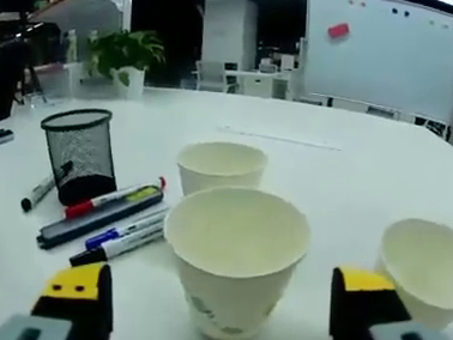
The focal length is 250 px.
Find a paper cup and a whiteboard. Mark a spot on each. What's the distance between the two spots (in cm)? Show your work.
Paper cup: at (210, 165), depth ≈ 22.8 cm
Whiteboard: at (397, 58), depth ≈ 97.7 cm
Offset in the image plane ≈ 99.2 cm
Depth offset = 97.7 - 22.8 = 74.9 cm
Total distance = sqrt(offset in the image plane^2 + depth offset^2) = sqrt(99.2^2 + 74.9^2) = 124.3 cm
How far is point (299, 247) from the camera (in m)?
0.114
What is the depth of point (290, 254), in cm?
12.4
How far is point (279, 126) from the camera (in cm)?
64.5
